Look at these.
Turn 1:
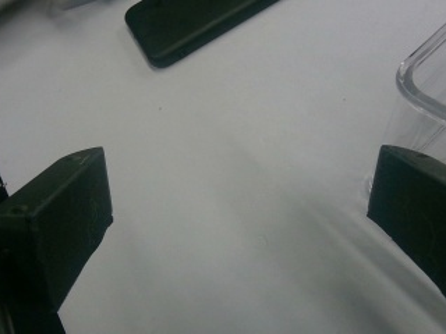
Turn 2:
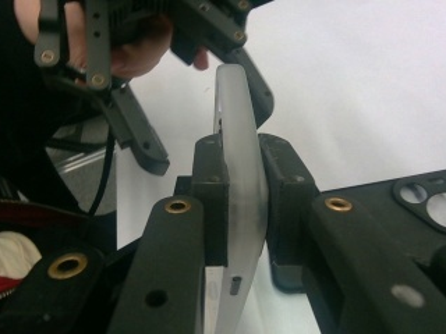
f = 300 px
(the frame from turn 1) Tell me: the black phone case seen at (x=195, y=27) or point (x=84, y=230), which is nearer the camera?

Point (x=84, y=230).

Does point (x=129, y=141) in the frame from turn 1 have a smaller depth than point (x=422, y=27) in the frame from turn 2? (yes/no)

Yes.

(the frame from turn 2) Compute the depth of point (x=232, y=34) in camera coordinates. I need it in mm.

158 mm.

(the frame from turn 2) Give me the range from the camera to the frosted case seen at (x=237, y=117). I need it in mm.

109 mm.

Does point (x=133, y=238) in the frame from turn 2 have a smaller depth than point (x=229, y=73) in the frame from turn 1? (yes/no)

No.

